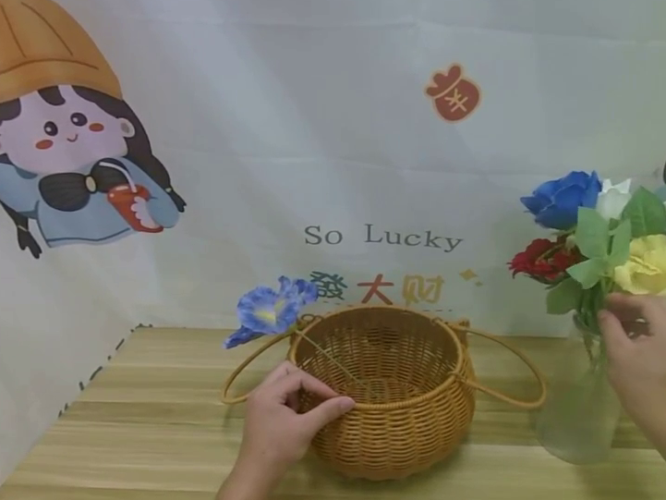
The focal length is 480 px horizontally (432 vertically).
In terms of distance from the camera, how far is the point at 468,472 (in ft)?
1.720

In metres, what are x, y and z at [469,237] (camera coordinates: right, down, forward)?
(0.181, -0.018, 0.620)

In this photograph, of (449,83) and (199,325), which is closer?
(449,83)

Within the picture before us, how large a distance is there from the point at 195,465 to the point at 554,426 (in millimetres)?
434

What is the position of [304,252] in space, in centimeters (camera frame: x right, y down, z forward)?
(-3.9, 0.5, 68.0)

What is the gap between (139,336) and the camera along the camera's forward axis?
815 millimetres

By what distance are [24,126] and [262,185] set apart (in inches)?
10.69

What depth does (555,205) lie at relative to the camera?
0.436 meters

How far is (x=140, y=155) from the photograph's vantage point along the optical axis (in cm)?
64.6

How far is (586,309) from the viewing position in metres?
0.469

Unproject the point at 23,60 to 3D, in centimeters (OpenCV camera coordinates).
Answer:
(-33.2, -22.6, 55.5)

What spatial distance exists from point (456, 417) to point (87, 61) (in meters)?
0.603

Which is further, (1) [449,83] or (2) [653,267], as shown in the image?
(1) [449,83]

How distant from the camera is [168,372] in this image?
2.398ft

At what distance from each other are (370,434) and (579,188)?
13.05 inches

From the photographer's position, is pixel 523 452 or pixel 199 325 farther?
pixel 199 325

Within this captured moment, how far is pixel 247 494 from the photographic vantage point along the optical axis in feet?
1.321

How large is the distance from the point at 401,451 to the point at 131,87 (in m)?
0.540

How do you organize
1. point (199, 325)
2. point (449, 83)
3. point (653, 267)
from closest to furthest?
point (653, 267)
point (449, 83)
point (199, 325)

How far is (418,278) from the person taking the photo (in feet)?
2.265

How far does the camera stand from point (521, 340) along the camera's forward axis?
1.997 feet

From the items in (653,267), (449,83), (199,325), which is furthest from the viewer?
(199,325)

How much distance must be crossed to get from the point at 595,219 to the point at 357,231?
307 mm
